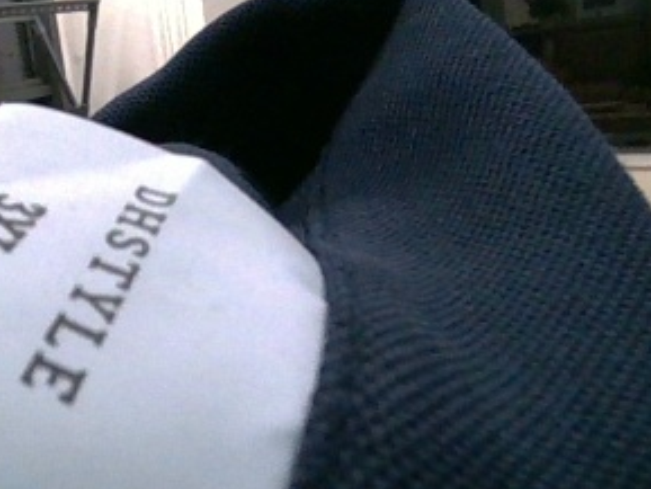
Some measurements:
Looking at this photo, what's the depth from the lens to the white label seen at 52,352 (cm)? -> 6.4
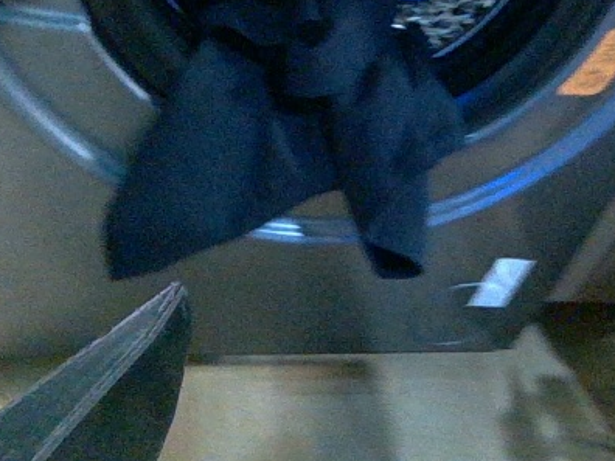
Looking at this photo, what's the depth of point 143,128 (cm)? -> 45.9
